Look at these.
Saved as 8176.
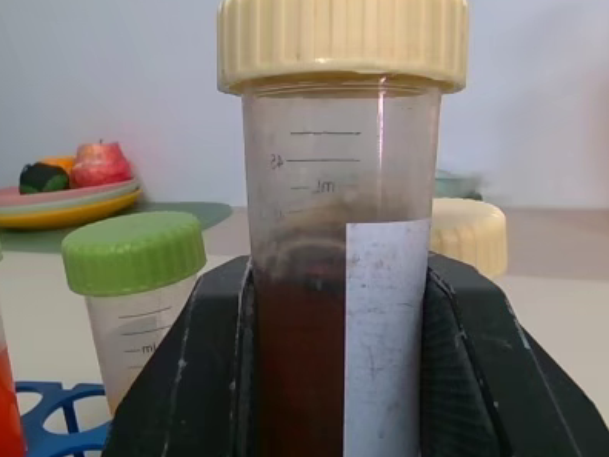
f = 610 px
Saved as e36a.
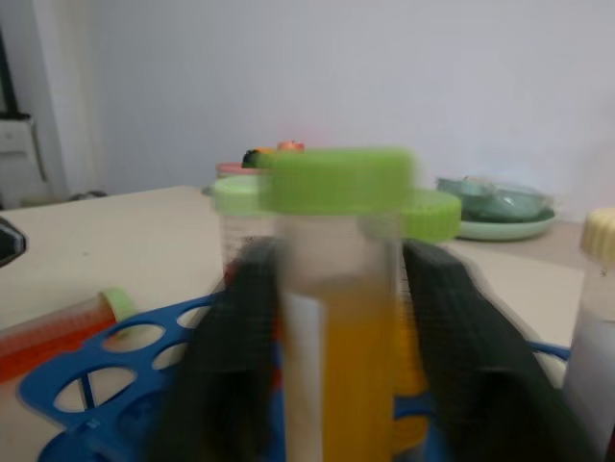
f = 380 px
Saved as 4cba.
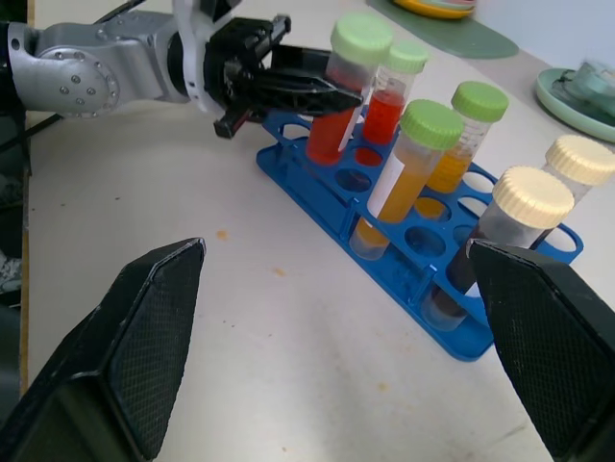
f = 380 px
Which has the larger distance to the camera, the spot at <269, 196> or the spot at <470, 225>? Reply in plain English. The spot at <269, 196> is deeper.
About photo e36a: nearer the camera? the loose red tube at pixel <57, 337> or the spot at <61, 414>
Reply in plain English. The spot at <61, 414>, by the look of it.
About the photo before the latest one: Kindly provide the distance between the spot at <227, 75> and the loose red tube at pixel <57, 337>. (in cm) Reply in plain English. Best guess: 76 centimetres.
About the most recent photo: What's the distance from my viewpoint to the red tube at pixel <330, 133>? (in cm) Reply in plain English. I'd say 27 centimetres.
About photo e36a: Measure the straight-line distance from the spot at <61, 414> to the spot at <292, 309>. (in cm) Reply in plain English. Roughly 9 centimetres.
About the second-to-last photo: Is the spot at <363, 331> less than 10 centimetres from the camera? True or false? True
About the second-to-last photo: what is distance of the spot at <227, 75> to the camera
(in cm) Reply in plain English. 86 centimetres.
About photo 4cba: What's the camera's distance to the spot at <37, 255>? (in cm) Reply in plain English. Roughly 25 centimetres from the viewpoint.
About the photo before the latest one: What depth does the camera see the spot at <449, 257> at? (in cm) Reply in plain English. About 8 centimetres.
